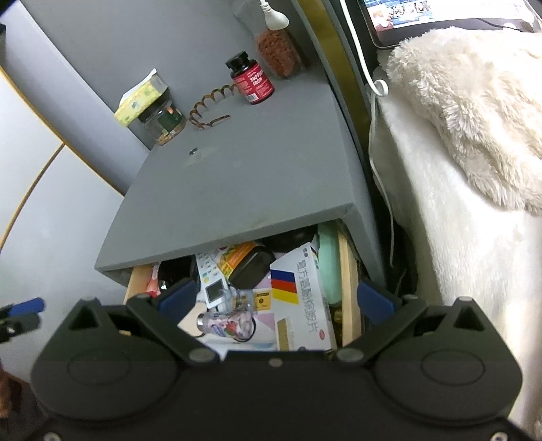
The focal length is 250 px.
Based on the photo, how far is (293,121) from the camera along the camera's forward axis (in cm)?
30.5

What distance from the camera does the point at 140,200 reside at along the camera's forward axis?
16.43 inches

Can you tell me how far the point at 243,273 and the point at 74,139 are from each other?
0.745 m

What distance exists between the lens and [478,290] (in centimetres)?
12.9

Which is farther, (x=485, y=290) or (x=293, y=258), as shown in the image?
(x=293, y=258)

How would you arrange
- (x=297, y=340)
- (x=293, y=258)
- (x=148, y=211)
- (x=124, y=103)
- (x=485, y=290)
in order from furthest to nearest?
(x=124, y=103), (x=148, y=211), (x=293, y=258), (x=297, y=340), (x=485, y=290)

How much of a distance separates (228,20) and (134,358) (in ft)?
1.839

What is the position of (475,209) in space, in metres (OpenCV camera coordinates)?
(0.154, -0.011, 0.152)

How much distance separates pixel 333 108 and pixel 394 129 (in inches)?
3.14

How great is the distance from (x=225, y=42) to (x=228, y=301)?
0.503 m

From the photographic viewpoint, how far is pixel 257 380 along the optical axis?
0.162 feet

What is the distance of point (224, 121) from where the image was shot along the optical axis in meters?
0.426

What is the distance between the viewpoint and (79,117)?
1.757 feet

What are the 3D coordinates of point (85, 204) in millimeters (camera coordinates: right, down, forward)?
(-480, -51, 492)

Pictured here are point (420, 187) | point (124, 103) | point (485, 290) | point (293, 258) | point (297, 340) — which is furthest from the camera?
point (124, 103)

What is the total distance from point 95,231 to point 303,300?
1.765ft

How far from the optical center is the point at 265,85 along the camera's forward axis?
0.379m

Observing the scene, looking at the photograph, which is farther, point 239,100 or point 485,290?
point 239,100

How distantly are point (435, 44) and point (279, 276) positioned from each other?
12.93 inches

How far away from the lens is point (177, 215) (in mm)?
315

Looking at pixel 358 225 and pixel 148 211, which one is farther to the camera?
pixel 148 211

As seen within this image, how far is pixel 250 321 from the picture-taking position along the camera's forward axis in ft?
1.051

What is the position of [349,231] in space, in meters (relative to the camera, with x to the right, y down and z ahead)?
(0.067, 0.006, 0.228)
